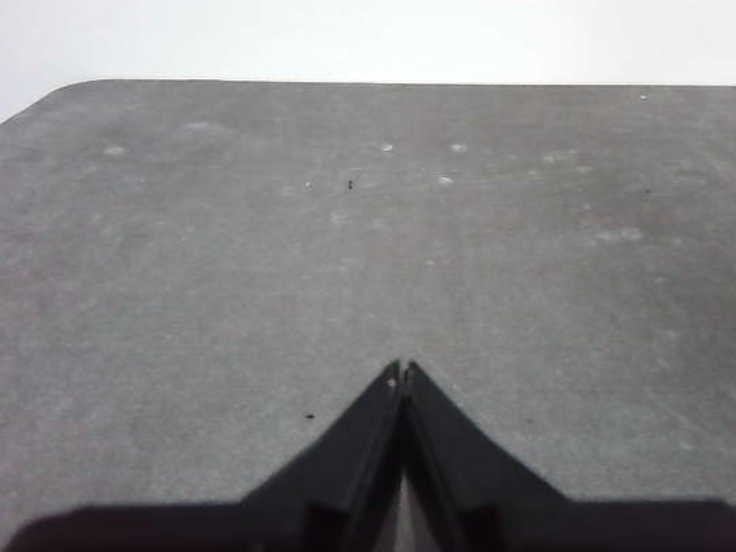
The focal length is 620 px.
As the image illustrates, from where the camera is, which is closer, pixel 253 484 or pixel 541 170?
pixel 253 484

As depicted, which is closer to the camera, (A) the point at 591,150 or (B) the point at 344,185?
(B) the point at 344,185

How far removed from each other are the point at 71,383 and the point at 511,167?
363 mm

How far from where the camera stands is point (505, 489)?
0.080 m

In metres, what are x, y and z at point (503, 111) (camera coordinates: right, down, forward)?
(0.141, -0.172, 0.635)

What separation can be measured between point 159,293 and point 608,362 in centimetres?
25.1

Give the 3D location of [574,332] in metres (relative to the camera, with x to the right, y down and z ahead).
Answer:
(0.111, 0.031, 0.330)

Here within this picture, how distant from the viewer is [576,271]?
381mm

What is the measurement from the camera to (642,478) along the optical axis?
0.824ft

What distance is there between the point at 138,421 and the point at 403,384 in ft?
0.664

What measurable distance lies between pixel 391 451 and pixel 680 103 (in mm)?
671

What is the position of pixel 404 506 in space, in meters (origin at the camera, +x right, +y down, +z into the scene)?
(0.015, 0.091, 0.248)

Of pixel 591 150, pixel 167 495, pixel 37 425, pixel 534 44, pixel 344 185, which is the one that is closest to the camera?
pixel 167 495

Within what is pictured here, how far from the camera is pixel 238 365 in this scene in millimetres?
314

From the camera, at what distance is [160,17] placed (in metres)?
0.695

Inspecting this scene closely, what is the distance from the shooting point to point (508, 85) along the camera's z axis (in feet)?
2.321

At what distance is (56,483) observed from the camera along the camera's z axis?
0.844 feet

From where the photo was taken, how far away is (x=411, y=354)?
318 millimetres

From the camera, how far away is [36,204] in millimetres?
465

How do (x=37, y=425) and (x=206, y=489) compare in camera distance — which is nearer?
(x=206, y=489)

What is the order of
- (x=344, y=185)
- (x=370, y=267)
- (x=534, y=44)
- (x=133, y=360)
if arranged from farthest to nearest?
(x=534, y=44), (x=344, y=185), (x=370, y=267), (x=133, y=360)

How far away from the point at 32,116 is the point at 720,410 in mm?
640
